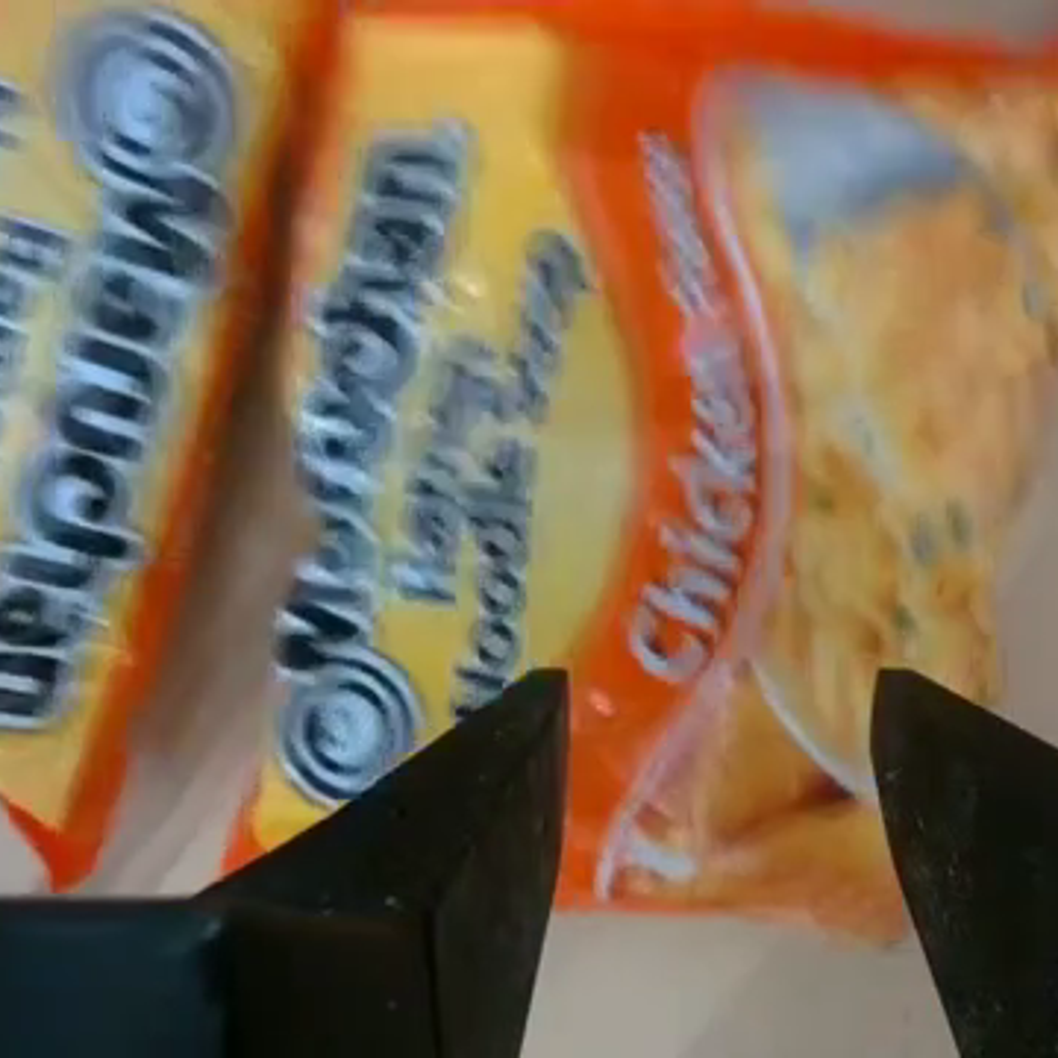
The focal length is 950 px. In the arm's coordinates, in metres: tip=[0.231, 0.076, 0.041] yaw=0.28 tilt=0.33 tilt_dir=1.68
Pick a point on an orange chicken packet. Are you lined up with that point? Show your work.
Orange chicken packet: pixel (650, 468)
Spot straight below the gripper: (699, 682)
Offset right in the picture ≈ -0.007 m
Offset up in the picture ≈ 0.028 m
Picture right, in the arm's axes = (cos(yaw), sin(yaw)) = (cos(0.28), sin(0.28)) = (0.961, 0.276)
Picture up, in the arm's axes = (-sin(yaw), cos(yaw)) = (-0.276, 0.961)
Move = offset right · picture right + offset up · picture up = -0.007 · (0.961, 0.276) + 0.028 · (-0.276, 0.961) = (-0.014, 0.025) m
New position = tip + move = (0.231, 0.076) + (-0.014, 0.025) = (0.217, 0.101) m
Distance to move = √((-0.014)² + 0.025²) = 0.029 m
Lined up (within 0.02 m)? 0.029 ≥ 0.02, so no
